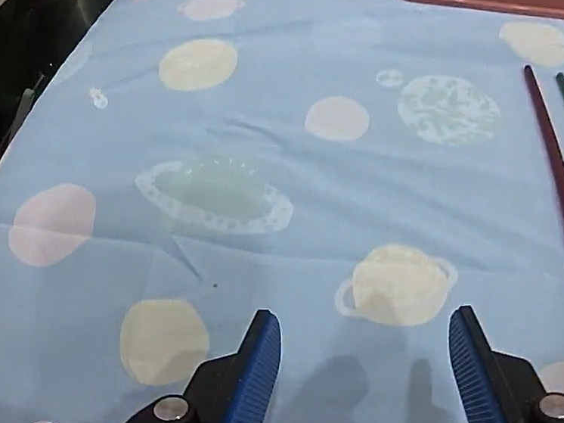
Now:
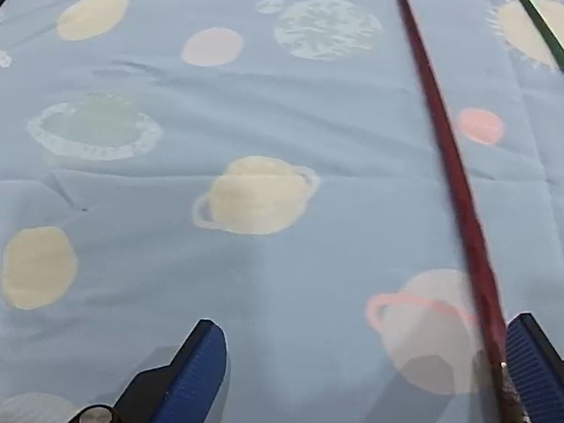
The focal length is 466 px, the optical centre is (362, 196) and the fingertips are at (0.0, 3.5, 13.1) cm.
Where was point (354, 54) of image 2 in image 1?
[478, 141]
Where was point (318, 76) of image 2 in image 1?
[447, 162]
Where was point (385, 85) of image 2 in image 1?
[510, 177]
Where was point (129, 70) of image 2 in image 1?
[247, 133]
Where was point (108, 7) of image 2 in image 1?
[215, 58]
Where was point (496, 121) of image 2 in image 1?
out of view
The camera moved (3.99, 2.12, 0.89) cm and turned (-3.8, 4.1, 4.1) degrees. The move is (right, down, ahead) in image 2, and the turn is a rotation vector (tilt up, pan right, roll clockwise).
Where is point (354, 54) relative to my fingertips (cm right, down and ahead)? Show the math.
Match in image 1: (478, 141)
Lens distortion: small
With the camera's turn undone = (478, 141) rotated by (3.8, -4.1, -4.1) degrees = (439, 103)
Shift in x = 439 - 354 = 85 px
Pixels from centre = 439 - 362 = 77 px
Depth = (focal length * move right - pixels from centre * move ahead) / shift = (466 * 3.99 - 77 * 0.89) / 85 = (1859.34 - 68.53) / 85 = 1790.81 / 85 = 21.1 cm
Right of the camera: about -0.4 cm
Down from the camera: about -6.6 cm
Offset = (right, down, depth) - fingertips = (-0.4, -6.6, 21.1) - (0.0, 3.5, 13.1) = (-0.4, -10.1, 8.0) cm
If I closed now, would that point be between the fingertips? no
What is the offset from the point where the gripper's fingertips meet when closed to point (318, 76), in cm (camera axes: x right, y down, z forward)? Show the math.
Match in image 1: (447, 162)
Lens distortion: small
With the camera's turn undone = (447, 162) rotated by (3.8, -4.1, -4.1) degrees = (410, 126)
Shift in x = 410 - 318 = 92 px
Pixels from centre = 410 - 362 = 48 px
Depth = (focal length * move right - pixels from centre * move ahead) / shift = (466 * 3.99 - 48 * 0.89) / 92 = (1859.34 - 42.72) / 92 = 1816.62 / 92 = 19.7 cm
Right of the camera: about -1.9 cm
Down from the camera: about -5.3 cm
Offset = (right, down, depth) - fingertips = (-1.9, -5.3, 19.7) - (0.0, 3.5, 13.1) = (-1.9, -8.8, 6.6) cm
If I closed now, would that point be between the fingertips? no
